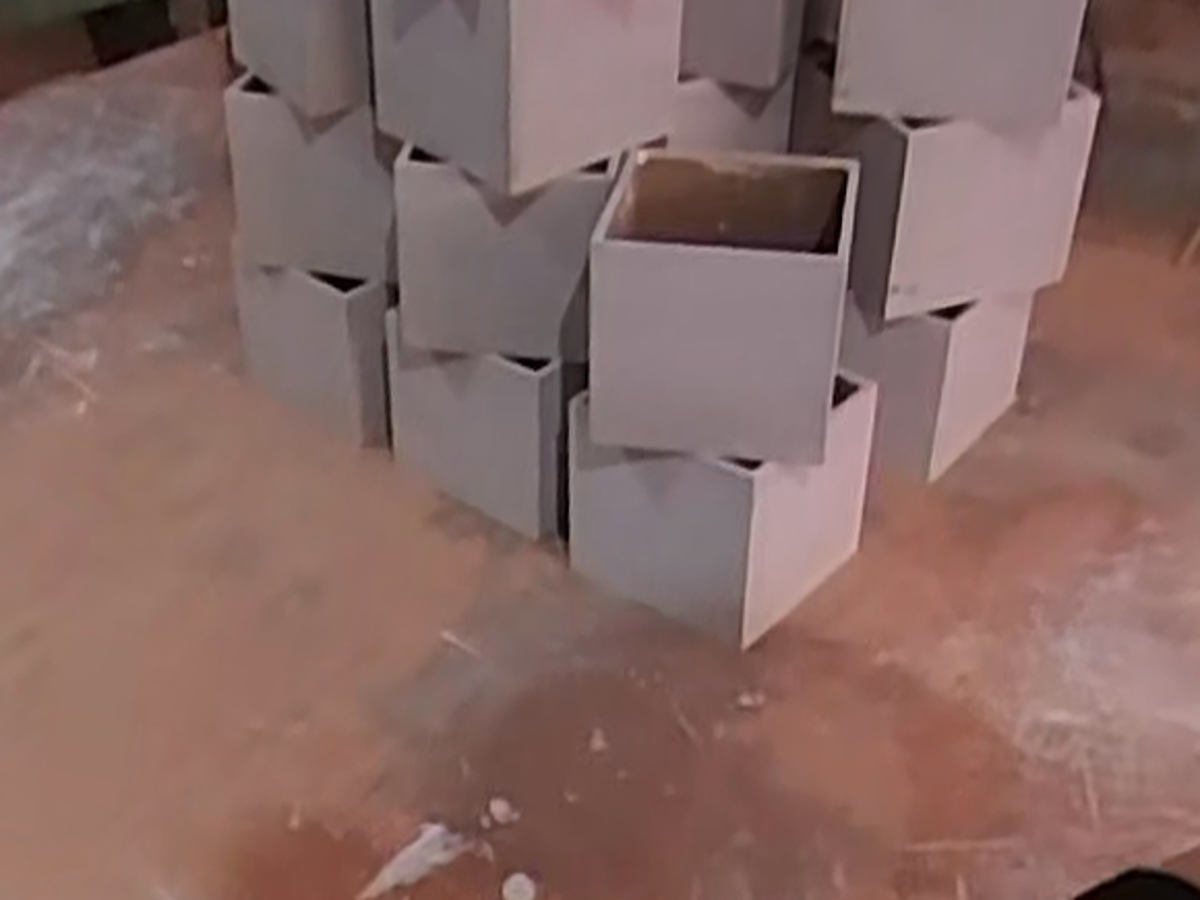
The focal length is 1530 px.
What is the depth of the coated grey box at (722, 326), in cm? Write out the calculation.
Endpoints: (722, 151), (722, 457)
Actual span: about 14.9 cm
Span in the image = 457 - 151 = 306 px
Depth = focal length * actual span / span in the image = 1530 * 14.9 / 306 = 74.5 cm
